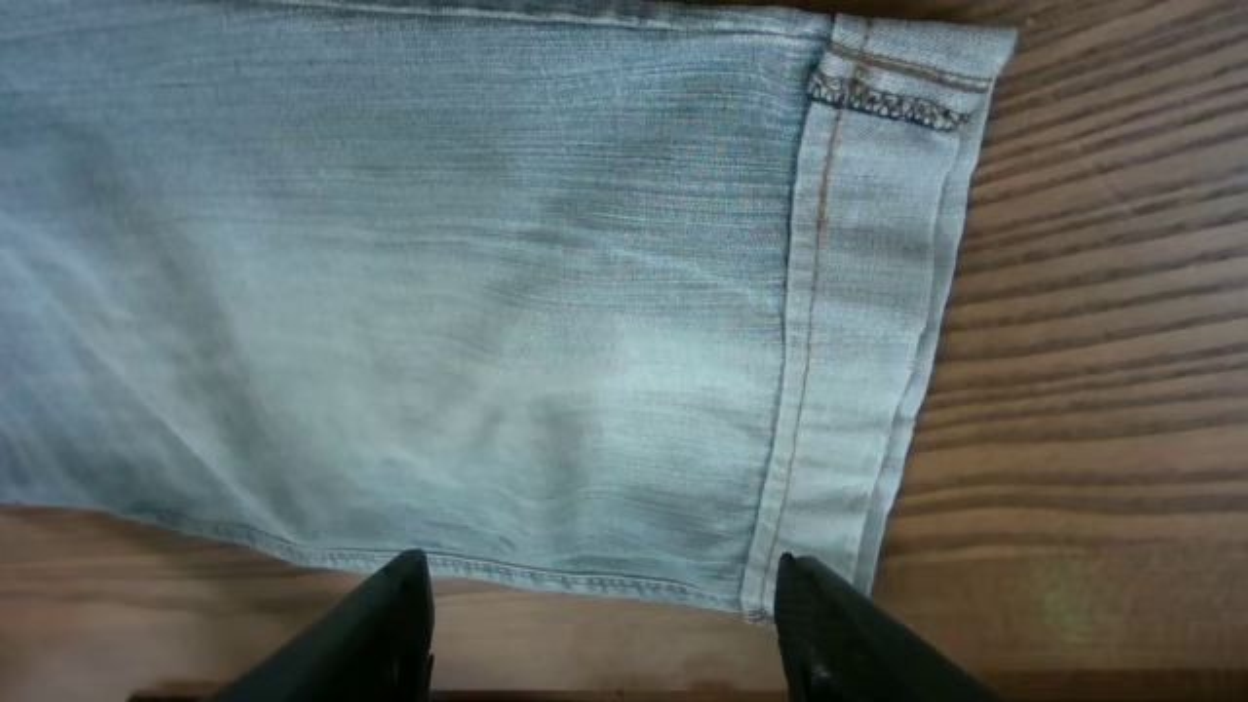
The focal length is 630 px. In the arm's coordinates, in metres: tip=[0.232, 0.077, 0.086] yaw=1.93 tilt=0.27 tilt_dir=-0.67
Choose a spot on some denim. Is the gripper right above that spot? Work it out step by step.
Denim: at (435, 309)
Spot straight below the gripper: (703, 289)
Error right in the picture: about -0.085 m
Error up in the picture: about -0.018 m
Picture right, in the arm's axes = (cos(yaw), sin(yaw)) = (cos(1.93), sin(1.93)) = (-0.352, 0.936)
Picture up, in the arm's axes = (-sin(yaw), cos(yaw)) = (-0.936, -0.352)
Move = error right * picture right + error up * picture up = -0.085 * (-0.352, 0.936) + (-0.018) * (-0.936, -0.352) = (0.047, -0.073) m
Goal = tip + move = (0.232, 0.077) + (0.047, -0.073) = (0.279, 0.004) m
Distance to move = sqrt(0.047^2 + (-0.073)^2) = 0.087 m
Lined up (within 0.02 m)? 0.087 >= 0.02, so no
